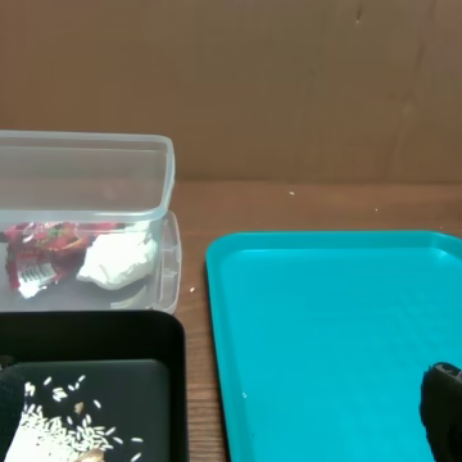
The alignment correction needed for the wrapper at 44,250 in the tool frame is 13.8 cm left and 8.1 cm down.
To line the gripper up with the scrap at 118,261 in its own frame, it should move 8.9 cm left and 10.3 cm down.
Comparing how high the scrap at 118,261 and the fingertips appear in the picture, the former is higher.
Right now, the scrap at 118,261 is 27.0 cm from the gripper tips.
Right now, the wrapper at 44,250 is 26.3 cm from the gripper tips.
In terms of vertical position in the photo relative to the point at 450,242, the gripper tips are further down.
